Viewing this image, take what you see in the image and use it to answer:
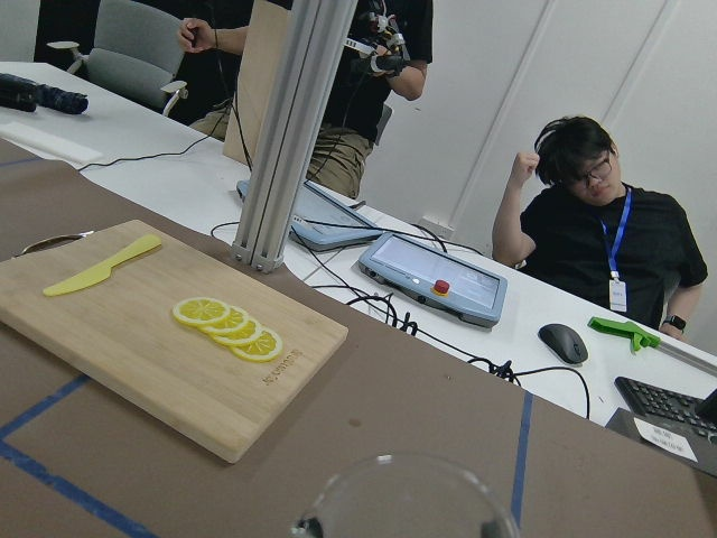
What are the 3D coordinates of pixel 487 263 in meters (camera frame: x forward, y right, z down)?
(1.279, 0.316, -0.008)

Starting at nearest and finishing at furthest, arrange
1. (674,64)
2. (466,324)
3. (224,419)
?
(224,419) < (466,324) < (674,64)

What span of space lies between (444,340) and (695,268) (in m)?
1.110

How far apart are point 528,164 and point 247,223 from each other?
1025 millimetres

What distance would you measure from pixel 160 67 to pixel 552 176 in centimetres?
196.5

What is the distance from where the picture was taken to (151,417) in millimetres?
446

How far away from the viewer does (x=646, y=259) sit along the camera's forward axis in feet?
4.983

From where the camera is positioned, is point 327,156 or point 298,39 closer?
point 298,39

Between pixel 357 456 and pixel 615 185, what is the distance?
1.368 meters

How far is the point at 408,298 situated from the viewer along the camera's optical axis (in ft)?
3.275

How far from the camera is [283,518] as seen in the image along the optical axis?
40.2cm

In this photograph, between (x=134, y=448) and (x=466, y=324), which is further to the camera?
(x=466, y=324)

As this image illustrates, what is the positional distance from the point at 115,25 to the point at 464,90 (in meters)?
1.699

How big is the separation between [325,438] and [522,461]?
217 mm

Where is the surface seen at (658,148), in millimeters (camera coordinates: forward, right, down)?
(2201, 1269, -505)

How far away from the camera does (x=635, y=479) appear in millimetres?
577

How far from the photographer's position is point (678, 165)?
2.199 metres

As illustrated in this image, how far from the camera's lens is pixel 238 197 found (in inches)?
45.98

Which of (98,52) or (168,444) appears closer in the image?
(168,444)

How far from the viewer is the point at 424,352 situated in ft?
2.179

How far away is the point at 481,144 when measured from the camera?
7.929 feet

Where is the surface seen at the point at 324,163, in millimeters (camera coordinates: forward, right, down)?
(1594, -109, -321)

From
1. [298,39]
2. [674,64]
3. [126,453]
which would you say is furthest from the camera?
[674,64]
